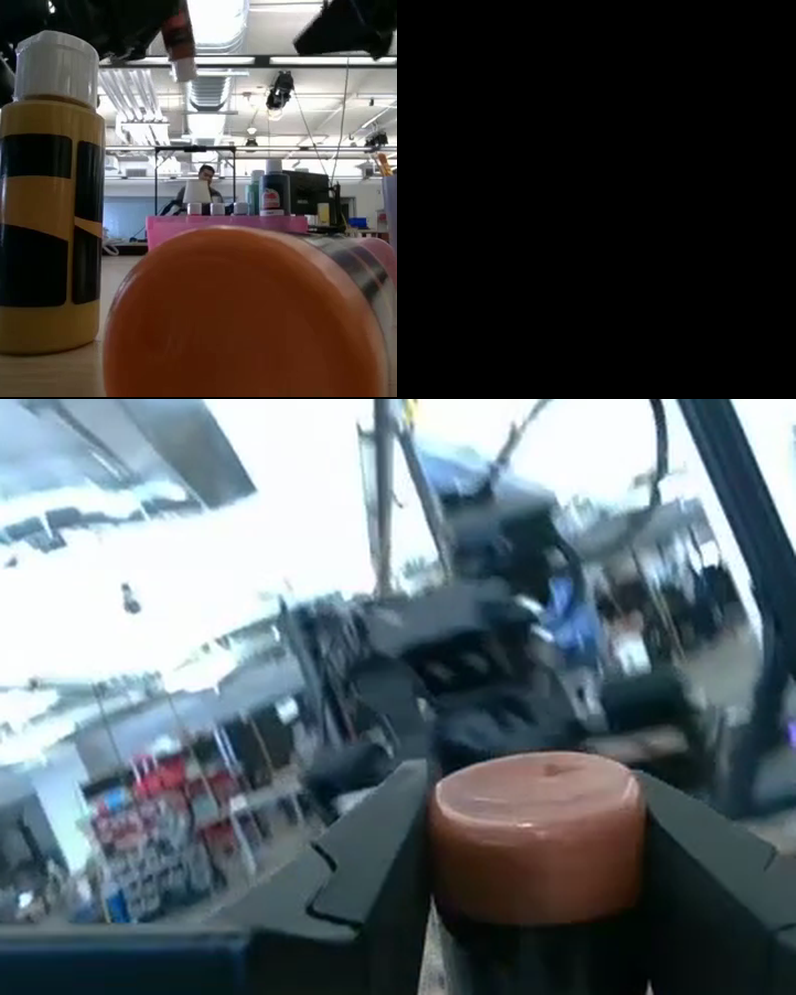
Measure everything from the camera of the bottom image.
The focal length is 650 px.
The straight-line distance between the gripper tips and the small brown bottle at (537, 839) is 2.7 centimetres.
